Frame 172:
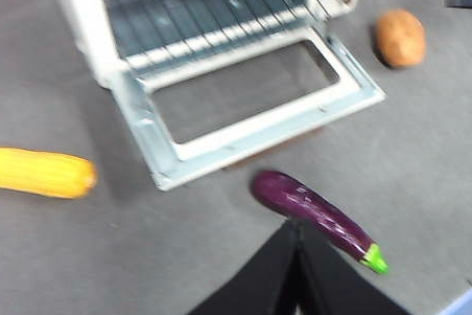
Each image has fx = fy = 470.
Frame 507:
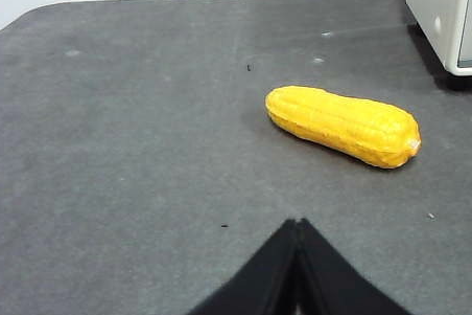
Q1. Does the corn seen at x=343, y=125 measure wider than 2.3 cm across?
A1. Yep

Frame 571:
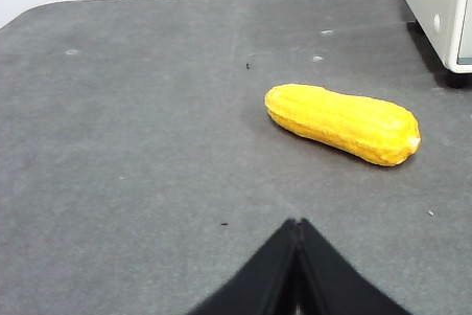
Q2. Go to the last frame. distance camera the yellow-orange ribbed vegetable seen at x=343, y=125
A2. 34.3 cm

